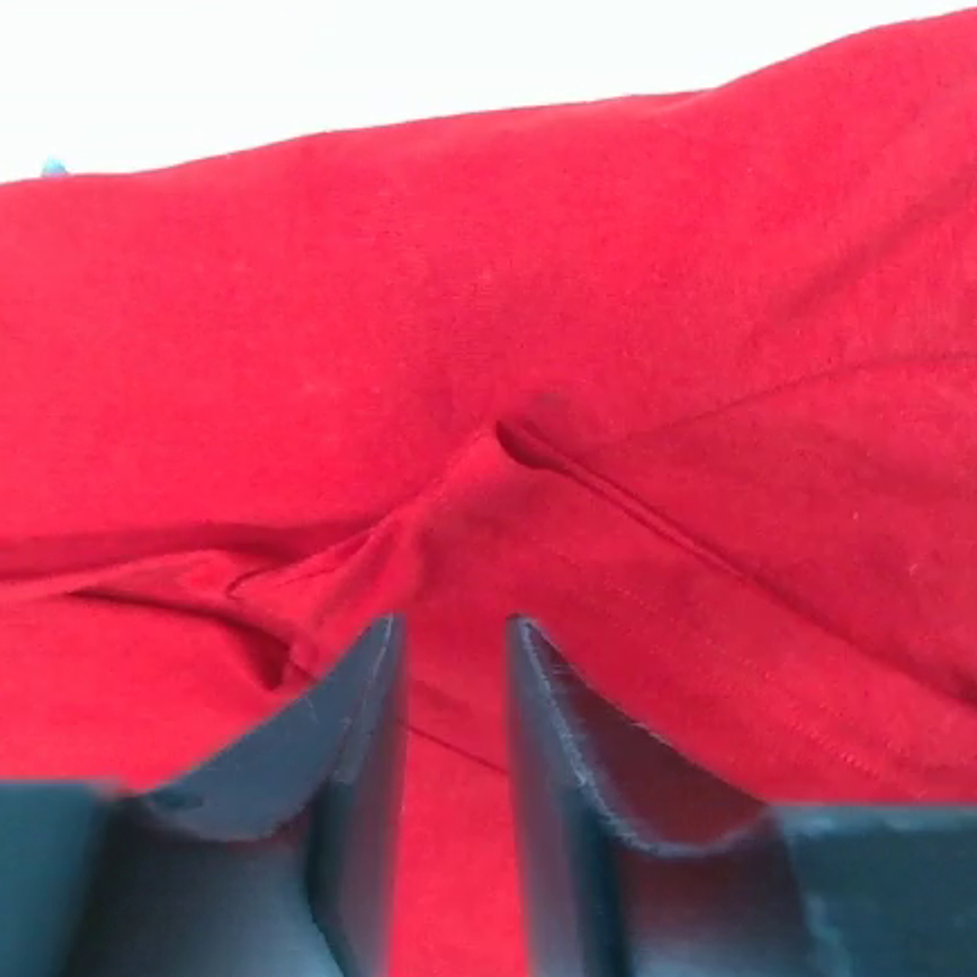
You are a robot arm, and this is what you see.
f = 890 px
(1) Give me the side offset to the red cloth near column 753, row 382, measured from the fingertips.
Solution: 59 millimetres to the right
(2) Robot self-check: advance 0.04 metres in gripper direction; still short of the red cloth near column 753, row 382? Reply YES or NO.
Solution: YES
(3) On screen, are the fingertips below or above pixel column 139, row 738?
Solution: above
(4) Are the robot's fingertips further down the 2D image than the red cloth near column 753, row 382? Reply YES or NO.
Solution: YES
